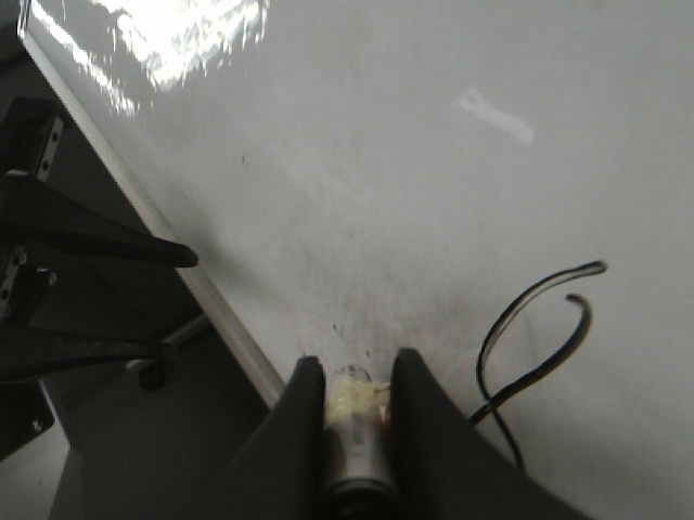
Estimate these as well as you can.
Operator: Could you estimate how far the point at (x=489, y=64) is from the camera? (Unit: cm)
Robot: 21.4 centimeters
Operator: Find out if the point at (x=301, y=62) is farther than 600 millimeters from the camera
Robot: no
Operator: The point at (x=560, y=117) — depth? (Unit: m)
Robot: 0.195 meters
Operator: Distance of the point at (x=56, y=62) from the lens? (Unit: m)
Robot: 0.585 meters
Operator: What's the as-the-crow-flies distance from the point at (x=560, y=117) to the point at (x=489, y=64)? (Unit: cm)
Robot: 3.8 centimeters
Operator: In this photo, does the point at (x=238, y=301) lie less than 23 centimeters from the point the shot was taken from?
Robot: no
